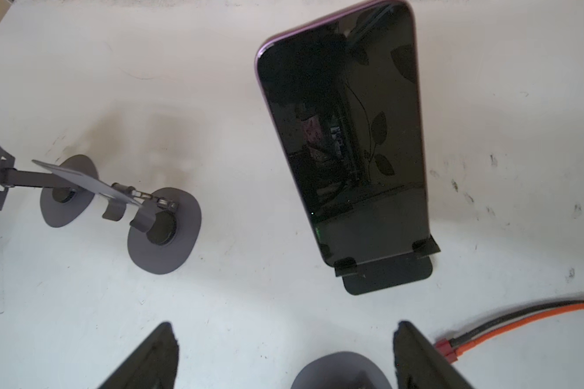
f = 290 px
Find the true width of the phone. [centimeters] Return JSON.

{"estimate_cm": 7.0}

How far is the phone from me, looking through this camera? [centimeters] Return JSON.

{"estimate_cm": 13.3}

